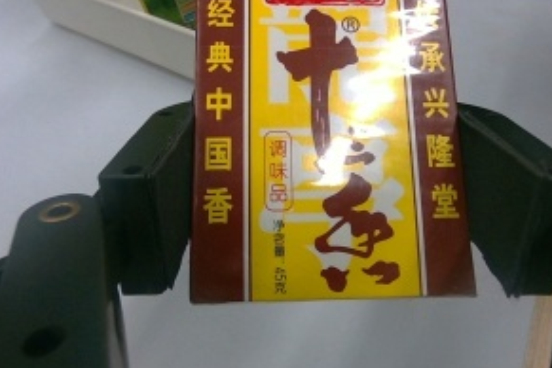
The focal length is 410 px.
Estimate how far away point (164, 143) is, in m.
0.073
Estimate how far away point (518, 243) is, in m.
0.068
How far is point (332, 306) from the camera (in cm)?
18.0
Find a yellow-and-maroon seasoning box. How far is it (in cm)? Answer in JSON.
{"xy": [329, 220], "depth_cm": 8.0}
